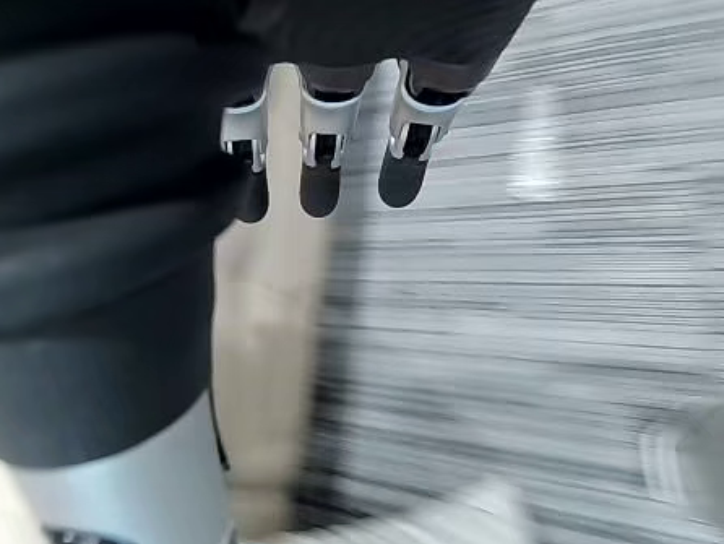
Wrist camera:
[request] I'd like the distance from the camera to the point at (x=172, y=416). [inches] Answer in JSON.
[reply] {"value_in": 2.6}
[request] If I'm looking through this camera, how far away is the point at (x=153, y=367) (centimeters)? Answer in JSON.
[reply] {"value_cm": 6.1}
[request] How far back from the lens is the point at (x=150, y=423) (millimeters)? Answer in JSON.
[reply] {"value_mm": 63}
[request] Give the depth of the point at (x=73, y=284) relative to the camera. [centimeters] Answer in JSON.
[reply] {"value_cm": 5.0}
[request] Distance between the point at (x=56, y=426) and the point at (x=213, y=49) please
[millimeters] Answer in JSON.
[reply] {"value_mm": 50}
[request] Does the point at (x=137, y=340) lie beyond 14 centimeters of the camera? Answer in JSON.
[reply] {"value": false}
